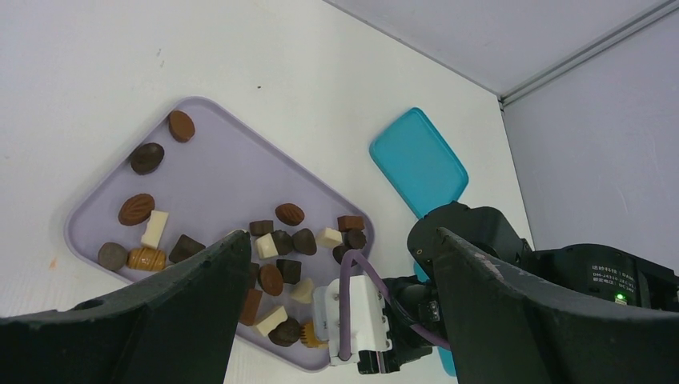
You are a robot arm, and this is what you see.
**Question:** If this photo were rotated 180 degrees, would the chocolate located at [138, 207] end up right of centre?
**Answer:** Yes.

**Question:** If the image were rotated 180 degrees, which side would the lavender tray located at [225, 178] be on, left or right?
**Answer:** Right.

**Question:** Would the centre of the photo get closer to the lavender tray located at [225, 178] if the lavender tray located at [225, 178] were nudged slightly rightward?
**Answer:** Yes.

